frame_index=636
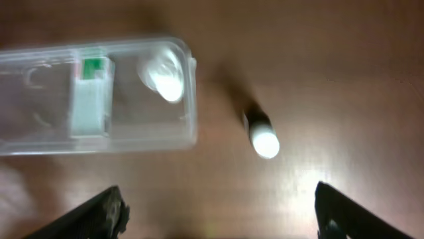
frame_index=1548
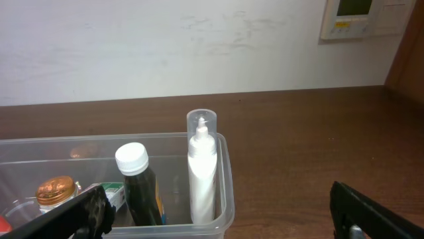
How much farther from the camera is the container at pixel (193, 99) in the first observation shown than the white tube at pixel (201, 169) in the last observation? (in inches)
5.8 inches
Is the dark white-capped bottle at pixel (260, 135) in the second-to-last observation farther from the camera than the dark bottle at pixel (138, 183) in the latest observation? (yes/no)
yes
